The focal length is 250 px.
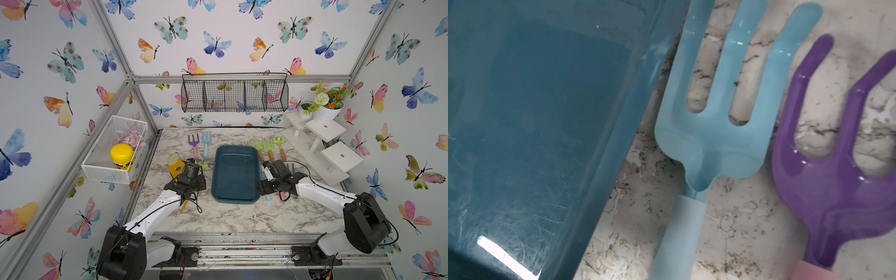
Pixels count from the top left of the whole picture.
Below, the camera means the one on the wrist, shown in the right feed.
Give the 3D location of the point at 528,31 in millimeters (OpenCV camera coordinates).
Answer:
(-88, -62, 147)

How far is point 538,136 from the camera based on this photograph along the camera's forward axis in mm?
144

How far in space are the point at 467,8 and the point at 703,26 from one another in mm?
146

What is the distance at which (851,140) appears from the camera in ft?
0.540

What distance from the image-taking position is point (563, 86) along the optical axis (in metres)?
0.149

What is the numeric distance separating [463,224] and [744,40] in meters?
0.202

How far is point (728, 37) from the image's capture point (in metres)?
0.167

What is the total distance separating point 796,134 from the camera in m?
0.168

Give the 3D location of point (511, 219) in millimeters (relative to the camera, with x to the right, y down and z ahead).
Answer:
(-101, 46, 139)

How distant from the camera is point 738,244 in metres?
0.157

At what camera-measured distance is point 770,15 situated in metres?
0.177

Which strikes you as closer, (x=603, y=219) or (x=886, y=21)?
(x=603, y=219)

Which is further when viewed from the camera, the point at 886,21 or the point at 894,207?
the point at 886,21

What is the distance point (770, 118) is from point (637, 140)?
7.7cm

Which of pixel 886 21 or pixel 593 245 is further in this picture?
pixel 886 21

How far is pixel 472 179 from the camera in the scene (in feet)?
0.445
